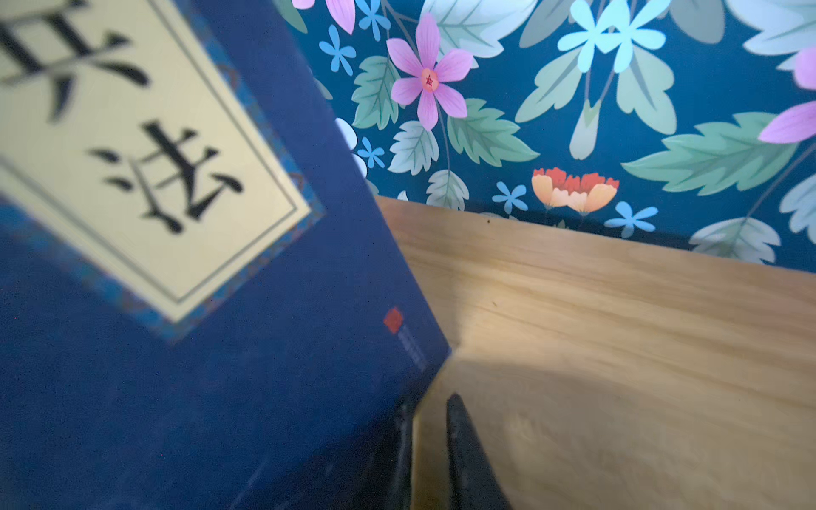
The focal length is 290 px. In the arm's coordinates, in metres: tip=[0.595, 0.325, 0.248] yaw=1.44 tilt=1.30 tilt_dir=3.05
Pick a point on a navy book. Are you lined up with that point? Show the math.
Navy book: at (157, 149)
Where the gripper would land, going straight down: (427, 422)
Error right in the image ≈ -0.030 m
Error up in the image ≈ 0.006 m
Image right, in the arm's axes = (cos(yaw), sin(yaw)) = (cos(1.44), sin(1.44)) = (0.130, 0.991)
Image up, in the arm's axes = (-sin(yaw), cos(yaw)) = (-0.991, 0.130)
Move = error right * image right + error up * image up = -0.030 * (0.130, 0.991) + 0.006 * (-0.991, 0.130) = (-0.010, -0.029) m
Target = tip + move = (0.595, 0.325) + (-0.010, -0.029) = (0.585, 0.296) m
Length of the move = sqrt((-0.010)^2 + (-0.029)^2) = 0.031 m
Lined up (within 0.02 m)? 0.031 >= 0.02, so no
